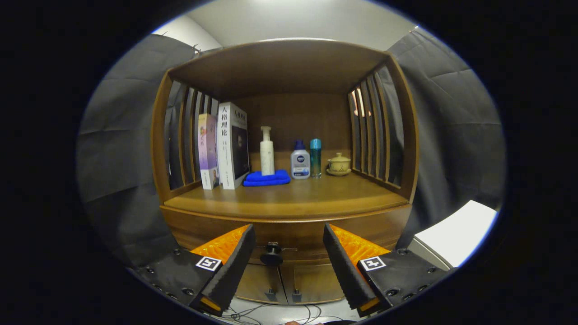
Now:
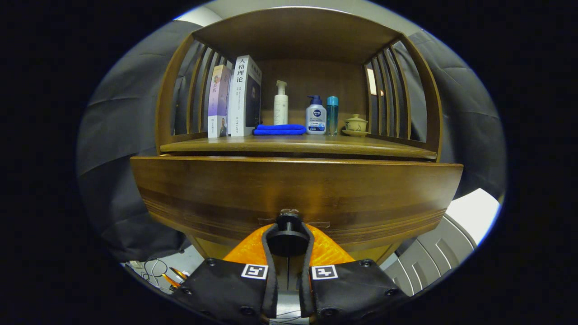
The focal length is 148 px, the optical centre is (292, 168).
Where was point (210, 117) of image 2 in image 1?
[202, 171]
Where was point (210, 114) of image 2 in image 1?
[201, 168]
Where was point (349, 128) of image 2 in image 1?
[333, 169]
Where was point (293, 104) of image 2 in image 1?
[279, 146]
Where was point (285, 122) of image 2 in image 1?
[271, 169]
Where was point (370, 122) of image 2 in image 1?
[353, 158]
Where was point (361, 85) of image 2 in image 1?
[344, 117]
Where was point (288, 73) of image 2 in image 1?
[273, 111]
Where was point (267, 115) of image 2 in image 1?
[255, 158]
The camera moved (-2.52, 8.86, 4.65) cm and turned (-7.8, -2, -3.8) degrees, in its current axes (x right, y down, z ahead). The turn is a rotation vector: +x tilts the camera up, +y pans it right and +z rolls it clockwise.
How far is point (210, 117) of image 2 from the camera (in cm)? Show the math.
Match in image 1: (202, 171)
Lens distortion: too large to triangulate
Depth ≈ 30.6 cm
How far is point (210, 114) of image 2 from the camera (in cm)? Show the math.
Match in image 1: (201, 168)
Lens distortion: too large to triangulate
Depth ≈ 30.3 cm
